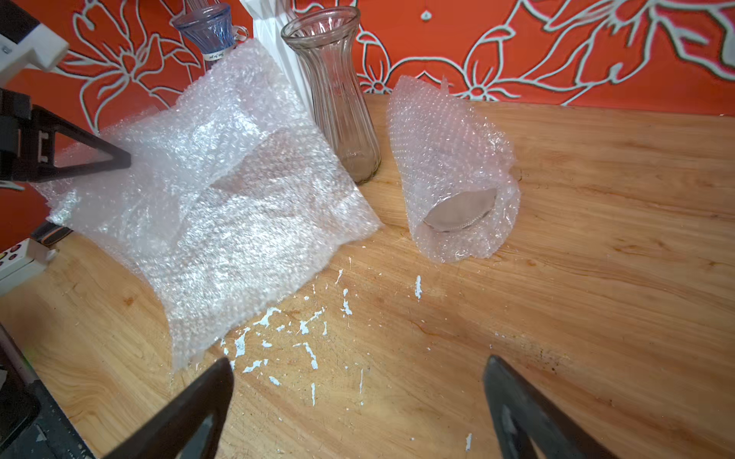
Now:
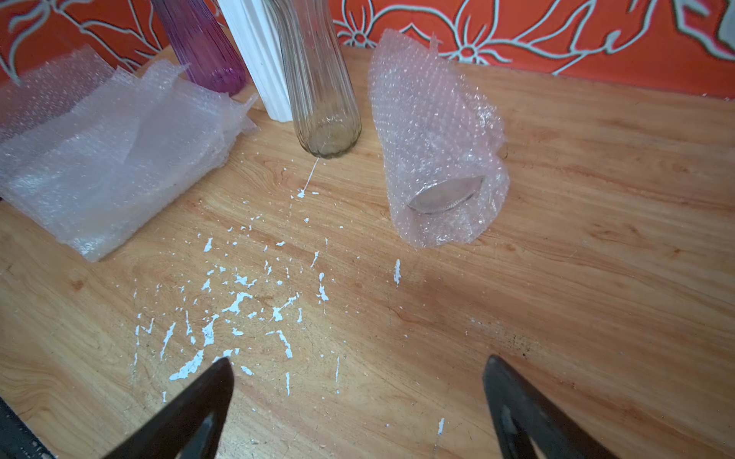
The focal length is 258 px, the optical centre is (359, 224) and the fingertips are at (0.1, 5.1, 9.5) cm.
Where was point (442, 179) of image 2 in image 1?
[455, 192]
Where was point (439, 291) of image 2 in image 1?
[460, 305]
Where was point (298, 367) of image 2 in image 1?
[323, 378]
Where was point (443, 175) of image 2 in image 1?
[456, 189]
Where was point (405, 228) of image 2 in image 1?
[424, 244]
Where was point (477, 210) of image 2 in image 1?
[493, 225]
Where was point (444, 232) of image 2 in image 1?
[462, 248]
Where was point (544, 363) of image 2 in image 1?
[576, 378]
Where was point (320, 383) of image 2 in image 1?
[344, 394]
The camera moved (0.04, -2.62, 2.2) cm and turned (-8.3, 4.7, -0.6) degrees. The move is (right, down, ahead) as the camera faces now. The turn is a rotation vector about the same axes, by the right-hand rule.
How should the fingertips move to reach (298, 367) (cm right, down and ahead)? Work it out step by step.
In image 1: (323, 378)
Lens distortion: small
Without the rotation = (323, 378) rotated by (8.3, -4.7, 0.6) degrees = (303, 332)
Parallax in y = 332 - 367 = -35 px
Pixels from centre = 332 - 224 = 108 px
Depth = (focal length · move down - pixels from centre · move ahead) / parallax = (258 · (-2.62) - 108 · 2.2) / (-35) = (-675.96 - 237.6) / (-35) = -913.56 / (-35) = 26.1 cm
Right of the camera ≈ -6.2 cm
Down from the camera ≈ 13.6 cm
Offset = (right, down, depth) - fingertips = (-6.2, 13.6, 26.1) - (0.1, 5.1, 9.5) = (-6.3, 8.5, 16.6) cm
If I closed now, would that point be between the fingertips? no
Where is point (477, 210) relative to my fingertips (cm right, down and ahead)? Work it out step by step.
In image 1: (493, 225)
Lens distortion: small
Without the rotation = (493, 225) rotated by (8.3, -4.7, 0.6) degrees = (468, 189)
Parallax in y = 189 - 210 = -21 px
Pixels from centre = 189 - 224 = -35 px
Depth = (focal length · move down - pixels from centre · move ahead) / parallax = (258 · (-2.62) - (-35) · 2.2) / (-21) = (-675.96 - (-77)) / (-21) = -598.96 / (-21) = 28.5 cm
Right of the camera ≈ 13.0 cm
Down from the camera ≈ -1.4 cm
Offset = (right, down, depth) - fingertips = (13.0, -1.4, 28.5) - (0.1, 5.1, 9.5) = (12.9, -6.5, 19.0) cm
If I closed now, would that point be between the fingertips? no
